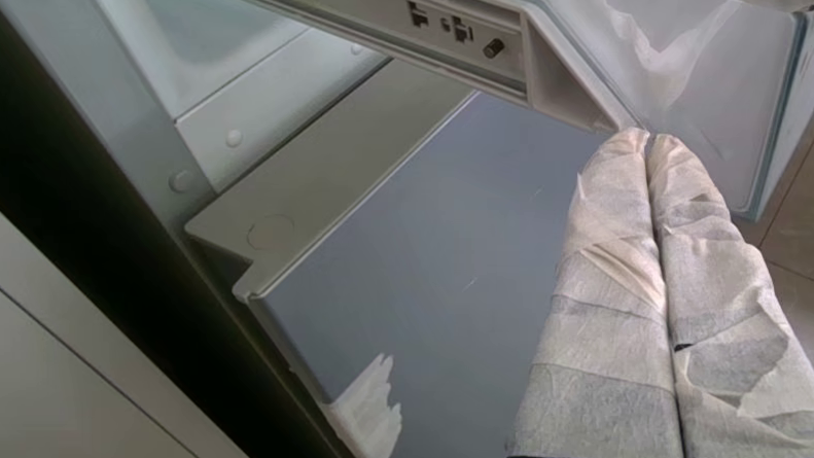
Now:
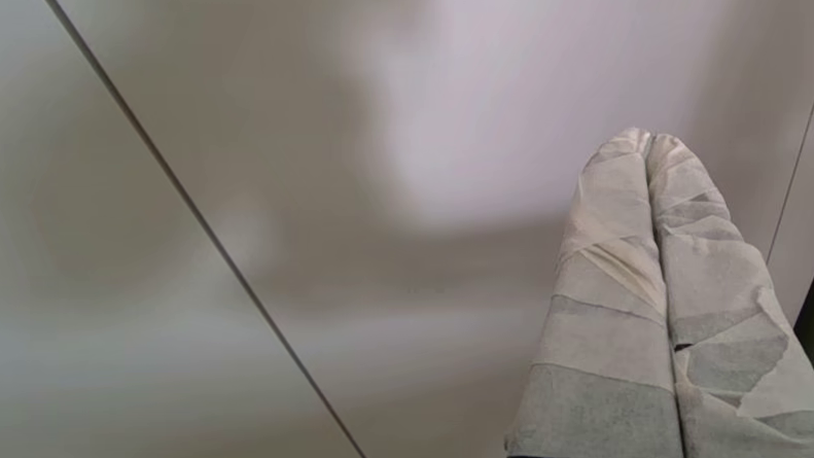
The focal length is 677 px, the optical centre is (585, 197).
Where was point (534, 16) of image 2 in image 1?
hidden
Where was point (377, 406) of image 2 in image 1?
out of view
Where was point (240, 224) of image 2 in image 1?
out of view
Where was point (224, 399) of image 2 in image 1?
out of view
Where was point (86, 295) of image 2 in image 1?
out of view
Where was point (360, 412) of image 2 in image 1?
out of view
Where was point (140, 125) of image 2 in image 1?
out of view
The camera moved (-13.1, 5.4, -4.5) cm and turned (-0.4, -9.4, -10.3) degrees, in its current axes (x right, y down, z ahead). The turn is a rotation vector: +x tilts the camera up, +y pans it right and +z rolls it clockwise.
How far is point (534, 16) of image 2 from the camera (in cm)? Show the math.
In image 1: hidden, so can't triangulate
Estimated depth ≈ 39.8 cm
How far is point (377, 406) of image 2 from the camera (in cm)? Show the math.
In image 1: out of view, so can't triangulate
Estimated depth ≈ 68.2 cm
